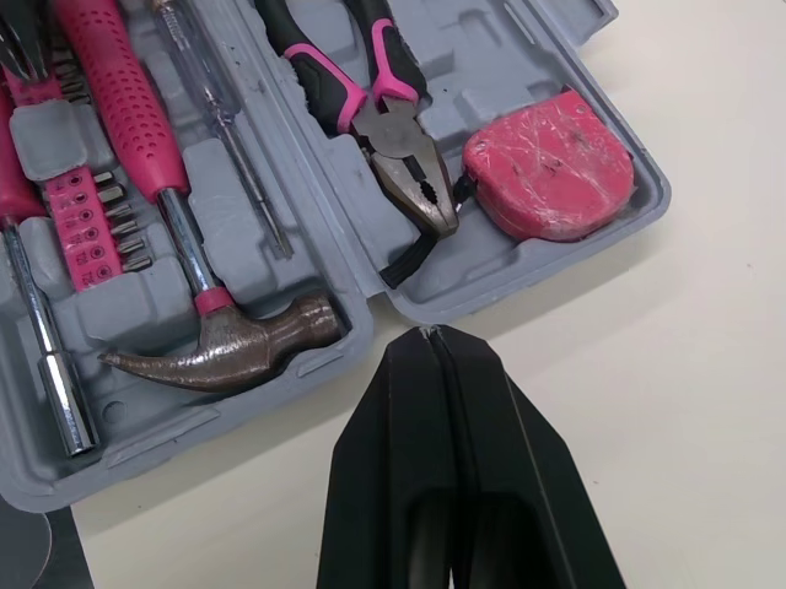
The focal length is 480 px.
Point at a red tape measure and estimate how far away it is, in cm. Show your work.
Location: (545, 146)
Endpoints: (488, 214), (610, 130)
Apparent span = √((610 − 488)² + (214 − 130)²) = 148 px
Actual span ≈ 5.7 cm
Depth = focal length × actual span / apparent span = 480 × 5.7 / 148 = 18.5 cm
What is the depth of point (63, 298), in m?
0.16
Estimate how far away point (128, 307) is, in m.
0.16
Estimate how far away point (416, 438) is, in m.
0.06
